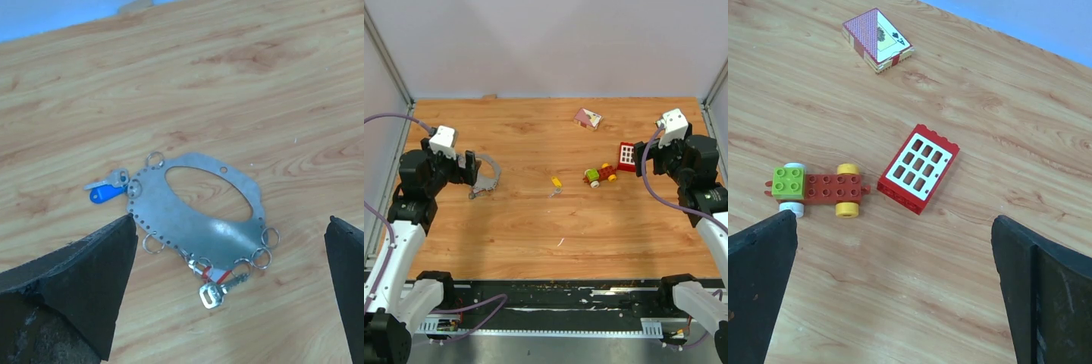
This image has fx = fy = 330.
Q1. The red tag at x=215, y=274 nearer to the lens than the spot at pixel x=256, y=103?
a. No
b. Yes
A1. b

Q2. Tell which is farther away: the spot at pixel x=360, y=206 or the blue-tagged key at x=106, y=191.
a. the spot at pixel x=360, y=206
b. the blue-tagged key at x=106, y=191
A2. b

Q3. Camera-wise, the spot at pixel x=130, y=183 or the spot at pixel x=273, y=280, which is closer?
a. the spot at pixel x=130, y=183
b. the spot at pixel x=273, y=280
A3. b

